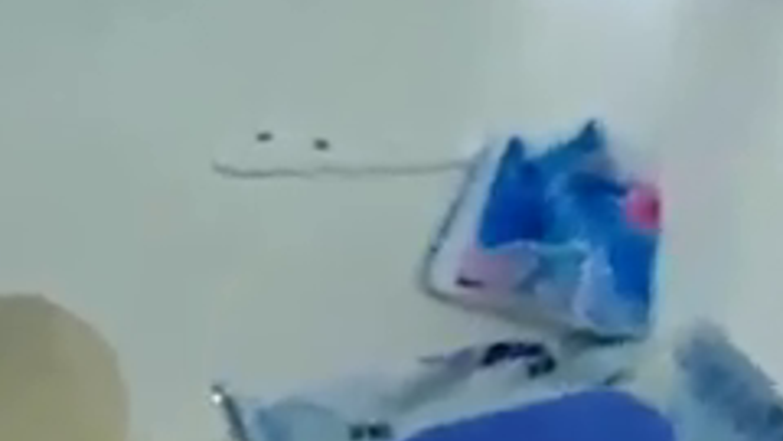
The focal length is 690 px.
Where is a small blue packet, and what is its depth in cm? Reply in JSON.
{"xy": [556, 220], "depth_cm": 31.5}
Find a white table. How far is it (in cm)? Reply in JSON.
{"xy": [1, 96], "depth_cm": 37.0}
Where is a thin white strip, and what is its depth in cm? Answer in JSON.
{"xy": [298, 155], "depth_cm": 37.9}
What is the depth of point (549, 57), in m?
0.583
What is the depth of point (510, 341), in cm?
28.8
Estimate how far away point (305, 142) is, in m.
0.391
